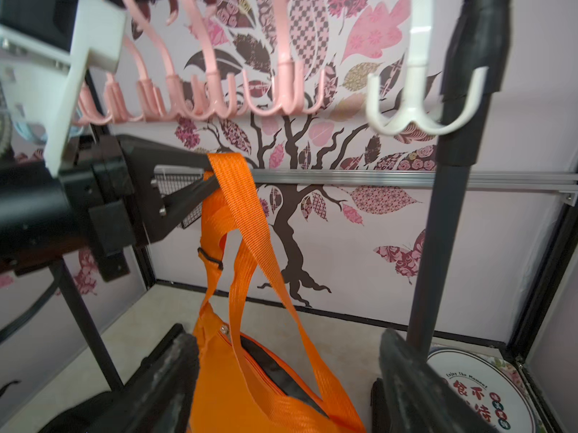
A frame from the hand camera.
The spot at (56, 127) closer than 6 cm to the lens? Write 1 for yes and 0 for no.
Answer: 0
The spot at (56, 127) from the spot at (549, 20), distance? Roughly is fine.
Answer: distance from the spot at (56, 127) to the spot at (549, 20) is roughly 72 cm
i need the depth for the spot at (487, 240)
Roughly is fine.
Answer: In camera coordinates, the spot at (487, 240) has a depth of 61 cm.
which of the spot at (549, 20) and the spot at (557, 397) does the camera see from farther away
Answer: Comparing the spot at (549, 20) with the spot at (557, 397), the object at greater depth is the spot at (557, 397).
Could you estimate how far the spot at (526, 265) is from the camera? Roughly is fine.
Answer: The distance between the lens and the spot at (526, 265) is 61 cm.
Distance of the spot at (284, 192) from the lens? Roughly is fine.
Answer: The spot at (284, 192) is at a depth of 70 cm.
